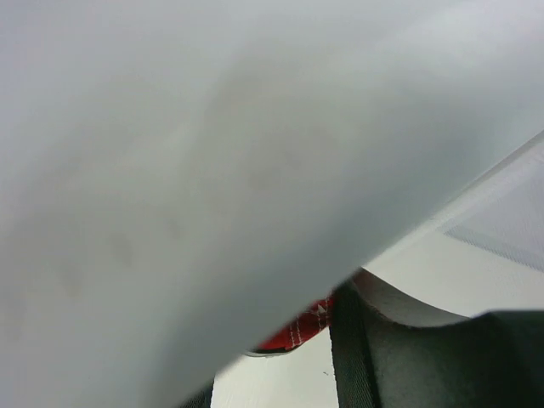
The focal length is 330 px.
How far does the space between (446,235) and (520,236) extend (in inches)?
4.30

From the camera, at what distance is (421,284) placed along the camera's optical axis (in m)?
0.525

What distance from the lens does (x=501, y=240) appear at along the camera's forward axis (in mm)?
559

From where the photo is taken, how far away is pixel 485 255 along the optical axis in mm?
563

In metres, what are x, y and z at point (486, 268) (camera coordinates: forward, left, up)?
(0.554, -0.352, -0.106)

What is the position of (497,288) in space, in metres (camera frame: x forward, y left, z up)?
(0.542, -0.363, -0.137)

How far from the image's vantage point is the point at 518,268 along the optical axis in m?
0.563

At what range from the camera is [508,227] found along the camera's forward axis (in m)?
0.523

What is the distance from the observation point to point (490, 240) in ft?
1.851

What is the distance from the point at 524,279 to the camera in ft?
1.825

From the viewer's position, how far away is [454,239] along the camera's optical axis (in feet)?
1.856

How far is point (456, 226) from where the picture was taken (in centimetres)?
56.1

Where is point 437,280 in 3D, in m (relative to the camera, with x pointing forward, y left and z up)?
(0.532, -0.258, -0.120)
